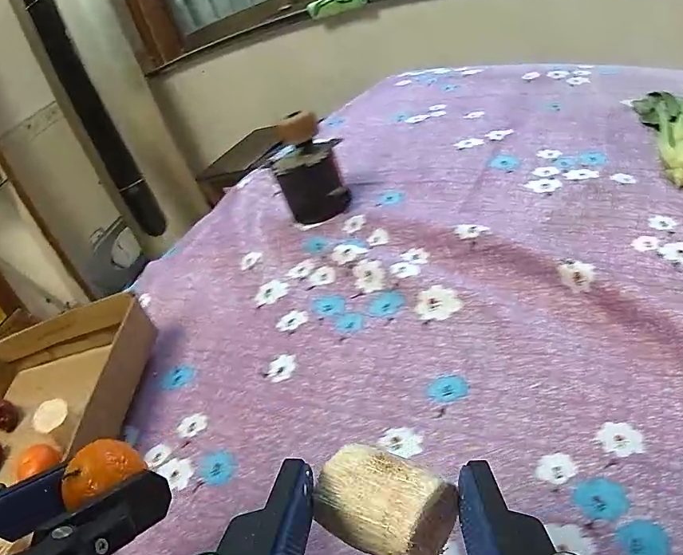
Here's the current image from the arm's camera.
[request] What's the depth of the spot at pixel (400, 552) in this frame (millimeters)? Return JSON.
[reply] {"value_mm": 100}
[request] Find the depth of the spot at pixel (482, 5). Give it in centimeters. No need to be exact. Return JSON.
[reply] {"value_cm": 114}
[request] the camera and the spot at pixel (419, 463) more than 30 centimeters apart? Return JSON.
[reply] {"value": false}
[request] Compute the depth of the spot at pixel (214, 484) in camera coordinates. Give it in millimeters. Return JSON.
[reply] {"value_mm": 239}
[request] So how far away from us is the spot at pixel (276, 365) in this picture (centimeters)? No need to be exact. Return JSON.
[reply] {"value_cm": 30}
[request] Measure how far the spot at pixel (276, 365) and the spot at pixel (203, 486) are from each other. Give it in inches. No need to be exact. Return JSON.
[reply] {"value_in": 3}
